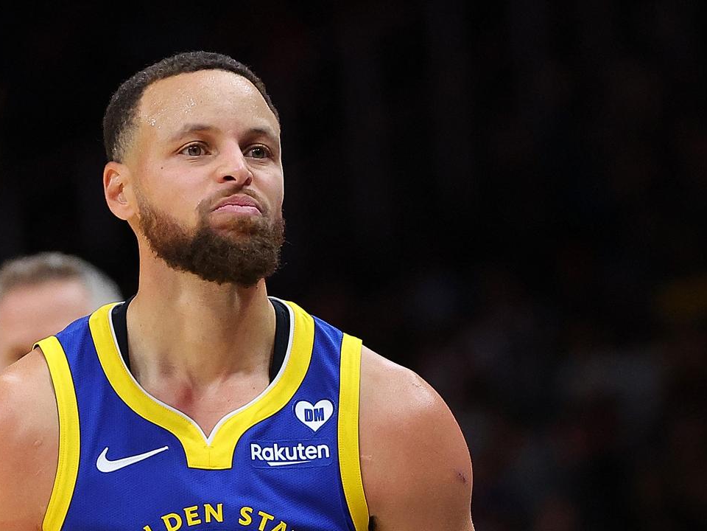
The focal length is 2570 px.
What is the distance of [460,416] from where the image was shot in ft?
49.3

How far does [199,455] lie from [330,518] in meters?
0.30

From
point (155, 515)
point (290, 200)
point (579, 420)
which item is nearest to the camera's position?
point (155, 515)

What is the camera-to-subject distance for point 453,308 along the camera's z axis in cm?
1646

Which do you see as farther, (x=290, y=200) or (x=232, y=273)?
(x=290, y=200)

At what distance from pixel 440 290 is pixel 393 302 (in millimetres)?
363

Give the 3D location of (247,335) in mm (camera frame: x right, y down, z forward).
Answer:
(-234, 156, 5698)

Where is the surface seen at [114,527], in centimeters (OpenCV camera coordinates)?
(-47, 52, 511)

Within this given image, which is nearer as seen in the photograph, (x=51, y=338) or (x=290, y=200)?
(x=51, y=338)

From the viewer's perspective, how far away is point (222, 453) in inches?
209

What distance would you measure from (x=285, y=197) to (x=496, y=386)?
2.55 m

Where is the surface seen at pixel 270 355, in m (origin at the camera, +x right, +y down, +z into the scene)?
(-0.19, 0.20, 5.76)

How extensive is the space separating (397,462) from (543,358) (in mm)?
9914

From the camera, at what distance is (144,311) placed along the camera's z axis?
18.7 ft

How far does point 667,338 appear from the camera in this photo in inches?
572

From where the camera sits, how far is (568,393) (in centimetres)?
1475

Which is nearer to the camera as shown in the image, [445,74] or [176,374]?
[176,374]

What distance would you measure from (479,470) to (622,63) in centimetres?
315

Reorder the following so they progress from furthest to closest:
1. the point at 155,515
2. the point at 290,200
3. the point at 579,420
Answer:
1. the point at 290,200
2. the point at 579,420
3. the point at 155,515

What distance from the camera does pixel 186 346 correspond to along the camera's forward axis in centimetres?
562

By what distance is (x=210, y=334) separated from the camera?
5.61 metres

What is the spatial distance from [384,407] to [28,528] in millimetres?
834

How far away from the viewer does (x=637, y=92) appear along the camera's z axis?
52.3 ft
